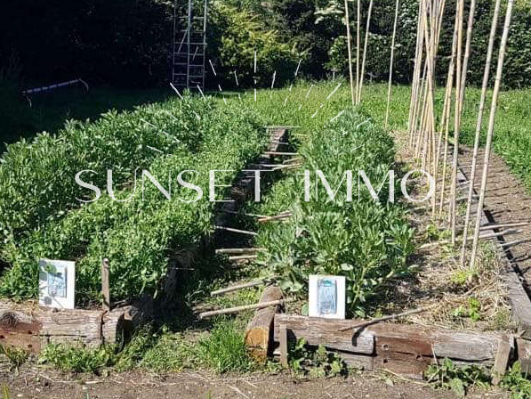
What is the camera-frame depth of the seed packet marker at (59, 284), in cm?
384.8
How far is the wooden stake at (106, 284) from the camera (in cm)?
384.6
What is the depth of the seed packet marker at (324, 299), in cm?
382.4
